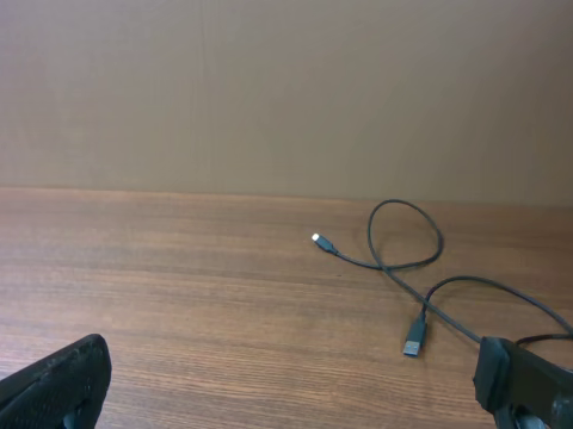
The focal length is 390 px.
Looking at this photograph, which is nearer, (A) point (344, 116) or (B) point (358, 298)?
(B) point (358, 298)

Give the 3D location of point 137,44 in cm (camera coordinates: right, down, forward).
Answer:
(-21.7, -24.9, 57.1)

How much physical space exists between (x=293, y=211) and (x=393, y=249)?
0.559ft

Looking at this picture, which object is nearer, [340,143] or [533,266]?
[533,266]

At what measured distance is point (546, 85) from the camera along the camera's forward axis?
507 mm

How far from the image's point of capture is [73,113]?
636mm

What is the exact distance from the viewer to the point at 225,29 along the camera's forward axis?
543 millimetres

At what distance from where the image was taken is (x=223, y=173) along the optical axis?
0.640 m

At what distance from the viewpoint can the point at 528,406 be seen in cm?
7.6

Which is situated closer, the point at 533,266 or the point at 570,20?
the point at 533,266

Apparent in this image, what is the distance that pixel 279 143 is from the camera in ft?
1.977

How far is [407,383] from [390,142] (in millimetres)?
369

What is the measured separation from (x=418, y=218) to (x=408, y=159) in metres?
0.094

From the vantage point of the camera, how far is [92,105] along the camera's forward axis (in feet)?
2.047

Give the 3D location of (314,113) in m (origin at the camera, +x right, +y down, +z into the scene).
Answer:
(0.042, -0.150, 0.574)

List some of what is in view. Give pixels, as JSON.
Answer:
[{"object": "cables", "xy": [435, 286]}]

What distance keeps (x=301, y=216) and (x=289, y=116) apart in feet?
0.498

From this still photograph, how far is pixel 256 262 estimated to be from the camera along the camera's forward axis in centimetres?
46.5
